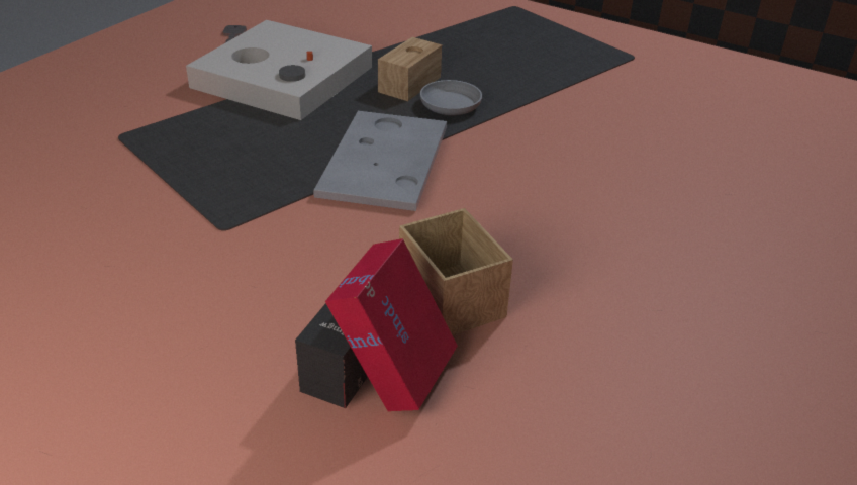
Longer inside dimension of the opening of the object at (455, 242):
7.0 centimetres
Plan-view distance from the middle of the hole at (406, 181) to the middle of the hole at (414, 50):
22.6 centimetres
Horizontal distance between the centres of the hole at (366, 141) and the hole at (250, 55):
21.1 centimetres
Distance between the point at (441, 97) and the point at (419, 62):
4.6 centimetres
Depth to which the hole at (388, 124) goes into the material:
0.4 centimetres
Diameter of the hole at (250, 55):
4.3 centimetres
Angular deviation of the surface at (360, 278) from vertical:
62 degrees
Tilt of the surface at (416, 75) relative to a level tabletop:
90 degrees
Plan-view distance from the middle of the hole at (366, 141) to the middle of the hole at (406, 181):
8.5 centimetres
